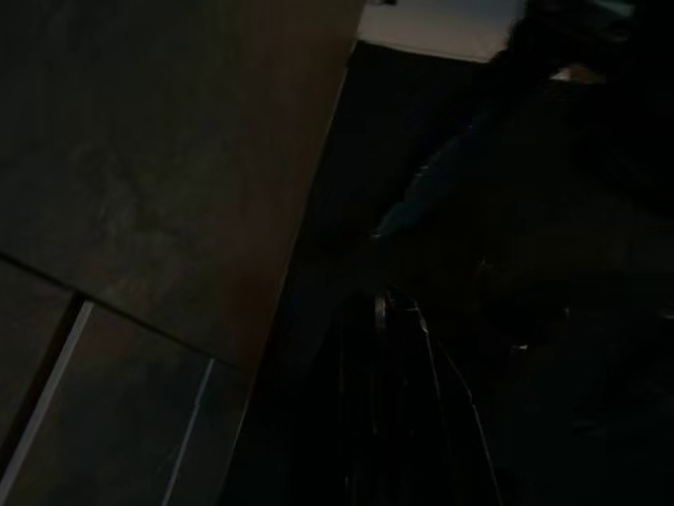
Prompt: How far back from the lens is point <99, 216>?
A: 12.3 cm
B: 24.0 cm
C: 47.1 cm
Response: B

Prompt: How much more depth does point <369, 54> have than point <303, 233>?
A: 3.6 cm
B: 17.3 cm
C: 38.1 cm
D: 7.9 cm
Response: B

Prompt: For my depth test, please say which of point <199, 330> and point <72, 253> is the farther object.
A: point <199, 330>
B: point <72, 253>
Response: A

Prompt: What distance is point <73, 393> from the camera at?
A: 12.2 cm
B: 100.0 cm
C: 49.6 cm
D: 24.6 cm
Response: D

Prompt: What's the z-distance of point <27, 417> from the camera?
A: 47.0 cm
B: 21.6 cm
Response: B

